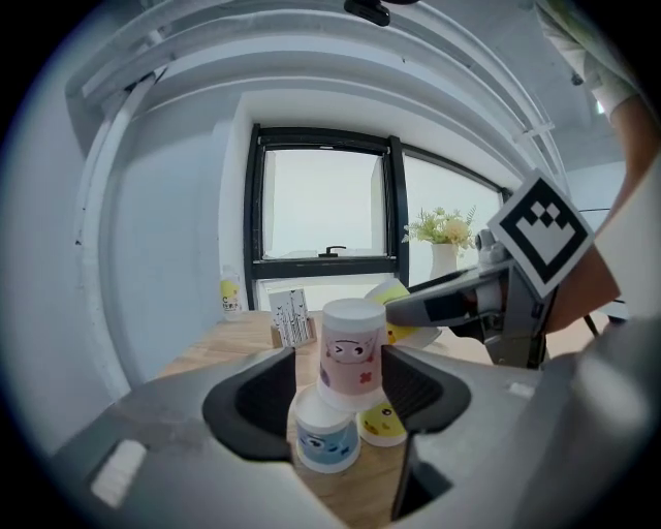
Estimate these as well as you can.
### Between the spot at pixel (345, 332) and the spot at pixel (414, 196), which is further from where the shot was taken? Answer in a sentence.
That's the spot at pixel (414, 196).

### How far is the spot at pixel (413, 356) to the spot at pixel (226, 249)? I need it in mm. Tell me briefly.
~697 mm

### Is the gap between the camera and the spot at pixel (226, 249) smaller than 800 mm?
Yes.

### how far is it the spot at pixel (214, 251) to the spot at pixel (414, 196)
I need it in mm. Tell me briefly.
Best guess: 1211 mm.

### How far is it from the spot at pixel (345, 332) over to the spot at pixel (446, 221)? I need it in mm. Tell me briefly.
About 416 mm, straight-line.

